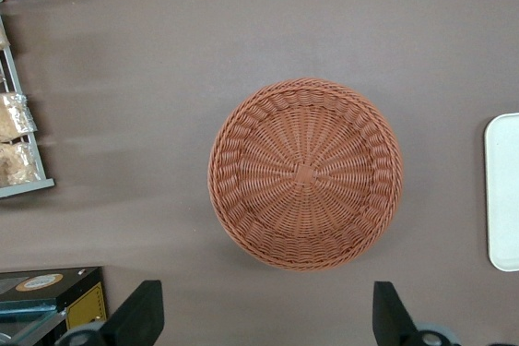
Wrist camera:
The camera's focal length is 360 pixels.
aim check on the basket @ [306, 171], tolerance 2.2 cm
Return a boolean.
False
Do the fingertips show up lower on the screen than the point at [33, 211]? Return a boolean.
True
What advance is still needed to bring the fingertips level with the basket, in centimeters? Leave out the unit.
41.8
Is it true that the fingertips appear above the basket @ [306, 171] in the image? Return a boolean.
False
